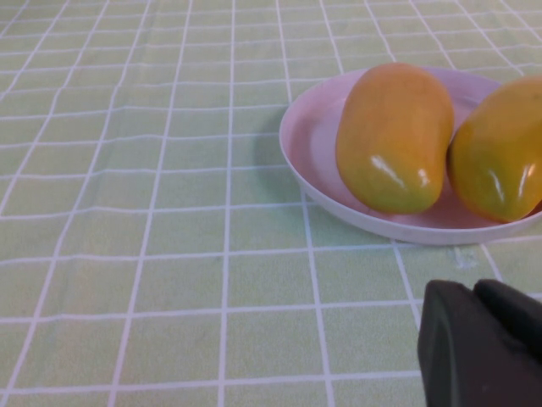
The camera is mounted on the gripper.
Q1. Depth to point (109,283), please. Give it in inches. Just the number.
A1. 10.9

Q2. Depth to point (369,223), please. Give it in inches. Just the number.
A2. 11.0

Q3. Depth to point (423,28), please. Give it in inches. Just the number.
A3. 19.7

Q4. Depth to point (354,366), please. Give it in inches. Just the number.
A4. 9.2

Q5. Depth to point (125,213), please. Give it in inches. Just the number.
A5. 12.6

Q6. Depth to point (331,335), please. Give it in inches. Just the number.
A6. 9.7

